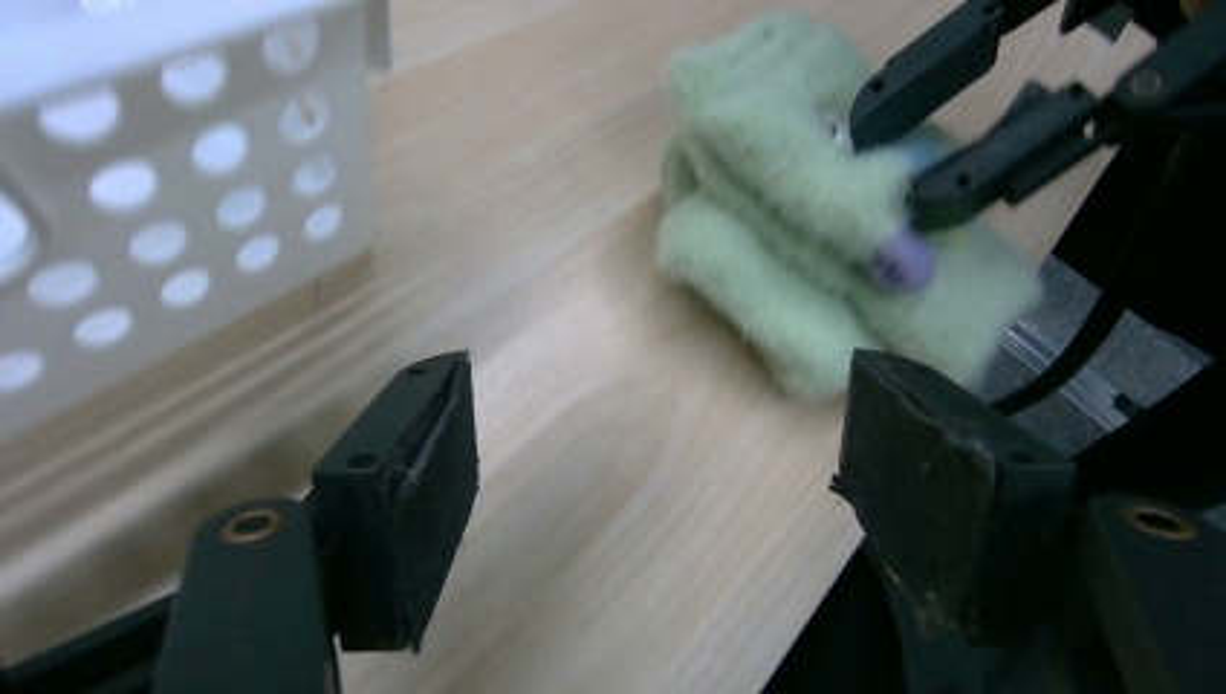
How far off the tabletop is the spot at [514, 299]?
0.000 m
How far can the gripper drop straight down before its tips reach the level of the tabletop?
0.044 m
